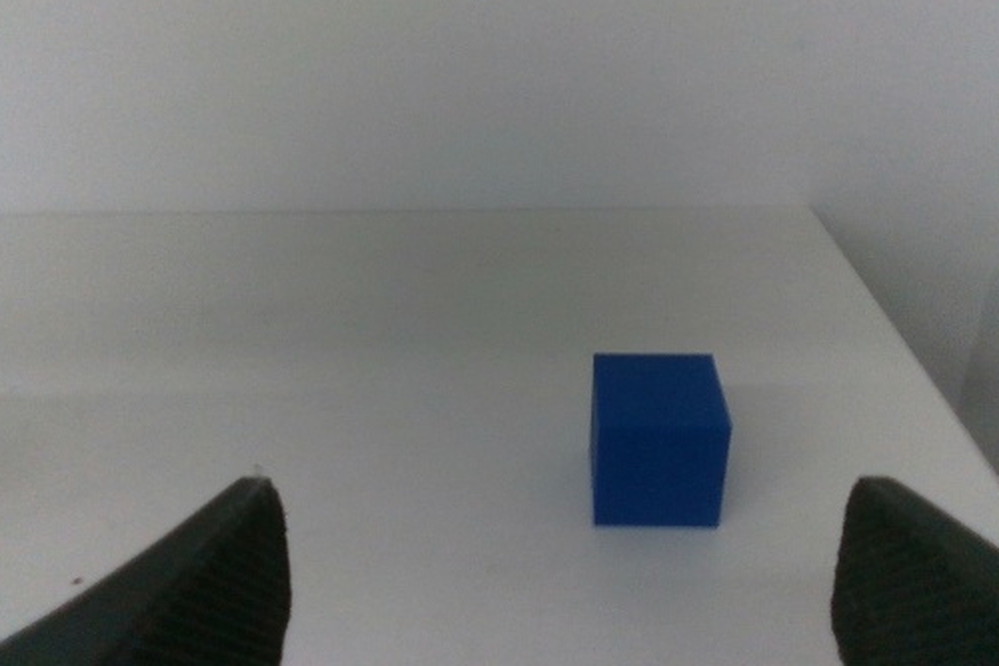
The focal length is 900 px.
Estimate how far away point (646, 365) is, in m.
0.37
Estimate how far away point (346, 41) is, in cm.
59.3
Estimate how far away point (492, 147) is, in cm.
62.9
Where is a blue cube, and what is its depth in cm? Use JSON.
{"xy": [660, 413], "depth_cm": 34.1}
